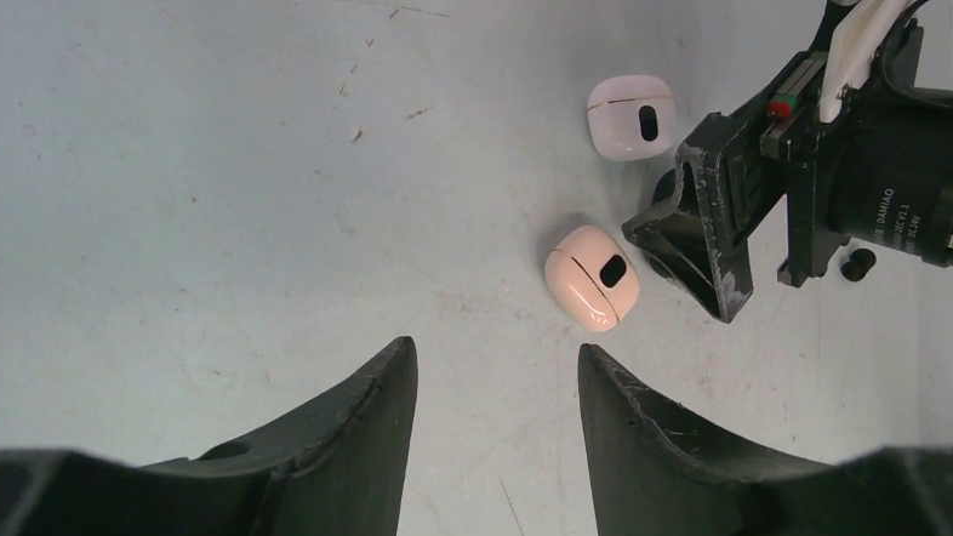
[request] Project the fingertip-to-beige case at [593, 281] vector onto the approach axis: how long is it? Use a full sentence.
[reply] The axial distance from the jaws to the beige case at [593, 281] is 0.092 m.
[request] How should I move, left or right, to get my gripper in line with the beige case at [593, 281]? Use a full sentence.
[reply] To bring the tool in line with the beige case at [593, 281], nudge it right.
